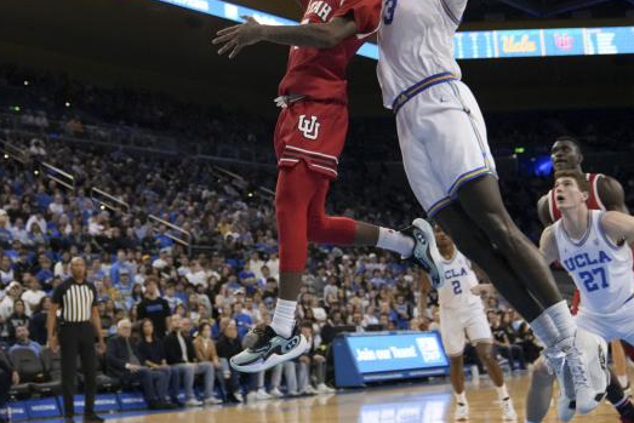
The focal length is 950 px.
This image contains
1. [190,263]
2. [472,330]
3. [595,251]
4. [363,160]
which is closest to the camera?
[595,251]

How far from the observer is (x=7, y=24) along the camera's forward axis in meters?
23.1

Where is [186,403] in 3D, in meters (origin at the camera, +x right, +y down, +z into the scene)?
(-1.80, 2.61, 13.10)

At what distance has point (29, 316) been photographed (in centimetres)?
1260

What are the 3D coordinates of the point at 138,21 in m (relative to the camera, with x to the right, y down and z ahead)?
(-4.47, -4.77, 23.32)

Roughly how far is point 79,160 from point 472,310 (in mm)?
13622

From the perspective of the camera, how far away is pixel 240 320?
591 inches

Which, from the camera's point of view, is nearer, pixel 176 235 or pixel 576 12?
pixel 176 235

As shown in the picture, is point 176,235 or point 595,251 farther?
point 176,235

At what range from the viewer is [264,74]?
29.4 m

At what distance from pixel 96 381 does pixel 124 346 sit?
3.47 ft

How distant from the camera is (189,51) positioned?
86.0 feet

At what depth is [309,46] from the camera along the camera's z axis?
4.09 m

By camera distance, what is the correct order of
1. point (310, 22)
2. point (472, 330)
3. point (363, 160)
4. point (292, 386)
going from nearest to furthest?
1. point (310, 22)
2. point (472, 330)
3. point (292, 386)
4. point (363, 160)

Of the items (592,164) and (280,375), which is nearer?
(280,375)

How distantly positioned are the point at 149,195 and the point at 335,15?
17136 millimetres

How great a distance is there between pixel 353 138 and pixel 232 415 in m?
21.5

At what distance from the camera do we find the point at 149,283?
44.8 ft

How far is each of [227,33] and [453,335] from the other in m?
6.32

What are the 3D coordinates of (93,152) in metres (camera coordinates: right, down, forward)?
(-5.30, -1.40, 22.21)

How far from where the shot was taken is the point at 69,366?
10983 millimetres

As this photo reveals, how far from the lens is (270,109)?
31536mm

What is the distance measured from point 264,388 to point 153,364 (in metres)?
2.32
